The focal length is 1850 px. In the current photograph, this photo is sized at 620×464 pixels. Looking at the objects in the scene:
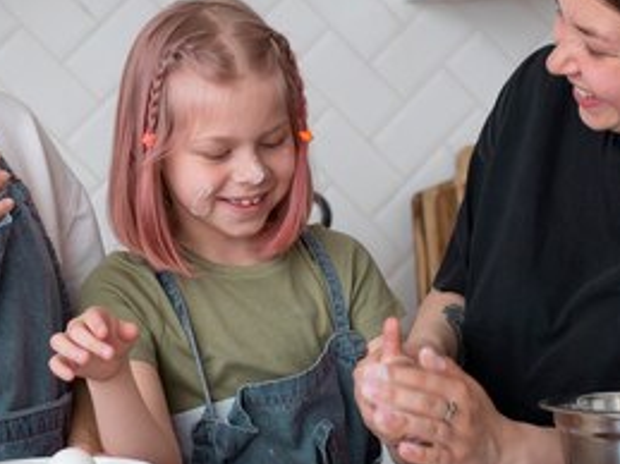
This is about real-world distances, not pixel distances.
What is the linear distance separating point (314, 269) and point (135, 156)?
233mm

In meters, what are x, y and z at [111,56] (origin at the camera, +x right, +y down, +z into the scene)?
(-0.36, -0.32, 3.31)

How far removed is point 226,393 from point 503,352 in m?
0.30

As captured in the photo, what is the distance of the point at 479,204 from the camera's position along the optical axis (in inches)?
81.0

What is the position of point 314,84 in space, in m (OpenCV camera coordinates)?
(0.01, -0.27, 3.41)

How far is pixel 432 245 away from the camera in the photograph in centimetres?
328

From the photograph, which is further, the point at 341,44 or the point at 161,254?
the point at 341,44

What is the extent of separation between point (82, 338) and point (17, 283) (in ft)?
0.85

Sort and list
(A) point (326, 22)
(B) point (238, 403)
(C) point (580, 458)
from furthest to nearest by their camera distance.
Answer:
1. (A) point (326, 22)
2. (B) point (238, 403)
3. (C) point (580, 458)

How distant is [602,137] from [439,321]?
0.26m

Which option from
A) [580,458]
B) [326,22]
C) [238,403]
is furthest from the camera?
[326,22]

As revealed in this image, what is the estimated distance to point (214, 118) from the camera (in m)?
1.87

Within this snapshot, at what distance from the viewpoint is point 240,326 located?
191 centimetres

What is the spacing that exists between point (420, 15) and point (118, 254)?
164 cm

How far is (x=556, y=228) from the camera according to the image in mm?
1942

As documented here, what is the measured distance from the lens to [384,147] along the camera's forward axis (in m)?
3.43

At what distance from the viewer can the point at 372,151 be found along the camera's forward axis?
11.2ft

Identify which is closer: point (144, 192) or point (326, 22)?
point (144, 192)

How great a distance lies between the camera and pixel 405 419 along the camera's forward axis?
1593 millimetres

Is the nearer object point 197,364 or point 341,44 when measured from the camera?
point 197,364

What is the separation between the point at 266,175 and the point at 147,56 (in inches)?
7.3

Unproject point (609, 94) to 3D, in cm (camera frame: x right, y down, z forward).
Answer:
(29, -13, 180)

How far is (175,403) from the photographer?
6.13 ft
